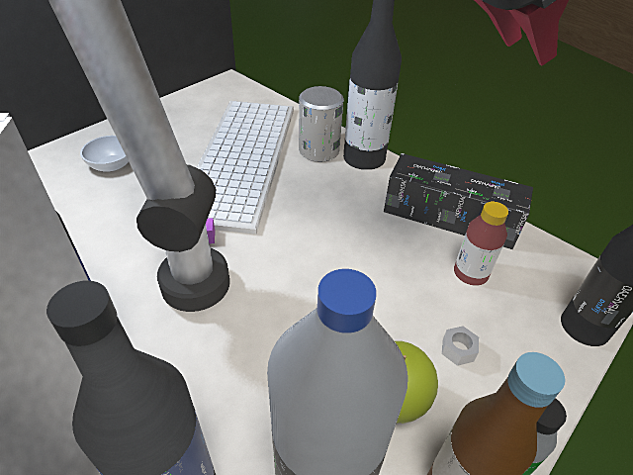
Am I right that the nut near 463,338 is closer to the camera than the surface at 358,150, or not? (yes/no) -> Yes
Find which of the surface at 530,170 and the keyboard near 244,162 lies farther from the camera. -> The surface at 530,170
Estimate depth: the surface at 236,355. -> 56.8 centimetres
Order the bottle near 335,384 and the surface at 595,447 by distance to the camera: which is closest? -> The bottle near 335,384
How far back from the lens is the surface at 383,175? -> 82.5 centimetres
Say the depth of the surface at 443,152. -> 230.5 centimetres
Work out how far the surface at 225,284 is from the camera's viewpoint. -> 61.5 centimetres
